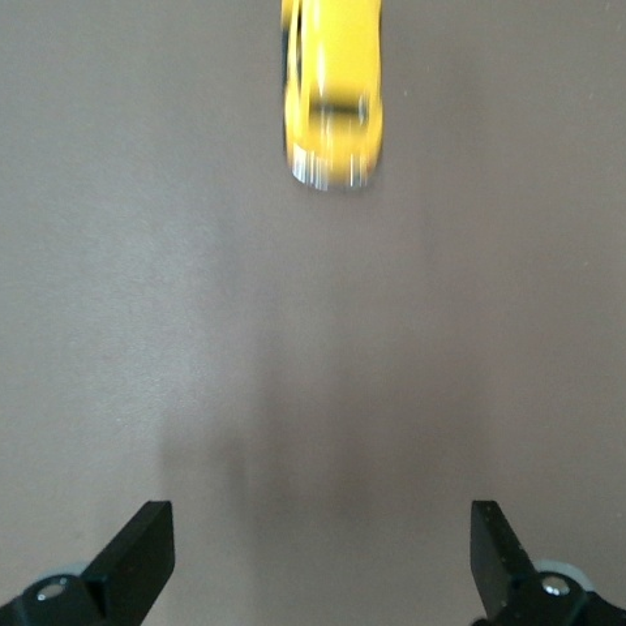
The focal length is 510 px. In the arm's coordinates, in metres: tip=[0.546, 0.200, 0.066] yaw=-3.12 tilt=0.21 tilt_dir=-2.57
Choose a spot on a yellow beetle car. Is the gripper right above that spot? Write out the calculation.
Yellow beetle car: at (329, 35)
Where the gripper would land: (306, 458)
Error right in the picture ≈ 0.011 m
Error up in the picture ≈ 0.183 m
Picture right, in the arm's axes = (cos(yaw), sin(yaw)) = (cos(-3.12), sin(-3.12)) = (-1.000, -0.022)
Picture up, in the arm's axes = (-sin(yaw), cos(yaw)) = (0.022, -1.000)
Move = error right × picture right + error up × picture up = 0.011 × (-1.000, -0.022) + 0.183 × (0.022, -1.000) = (-0.007, -0.183) m
Goal = tip + move = (0.546, 0.200) + (-0.007, -0.183) = (0.539, 0.017) m
Distance to move = √((-0.007)² + (-0.183)²) = 0.183 m
Lined up (within 0.02 m)? 0.183 ≥ 0.02, so no
